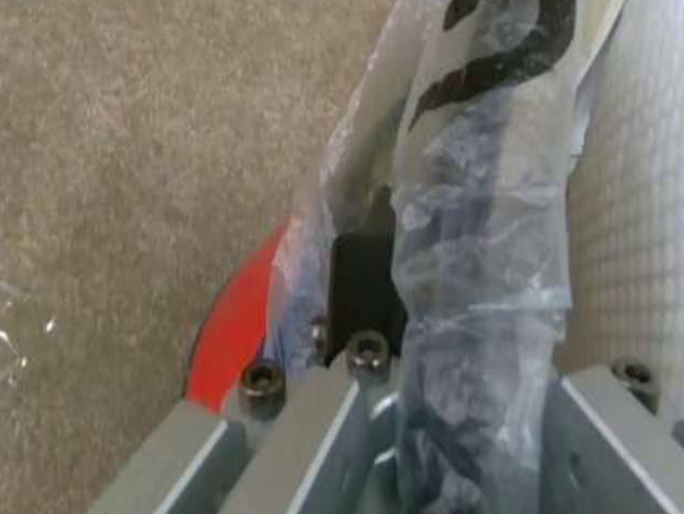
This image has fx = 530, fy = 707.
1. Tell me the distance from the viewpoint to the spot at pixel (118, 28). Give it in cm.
Roughly 42.7 cm from the viewpoint.
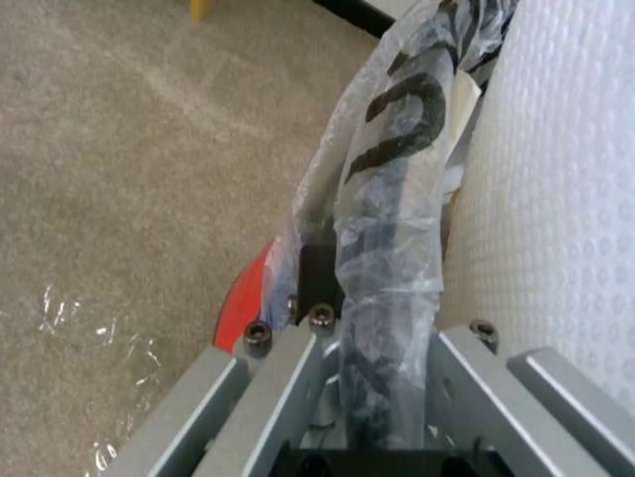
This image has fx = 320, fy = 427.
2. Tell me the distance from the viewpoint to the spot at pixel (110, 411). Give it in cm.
Roughly 35.2 cm from the viewpoint.
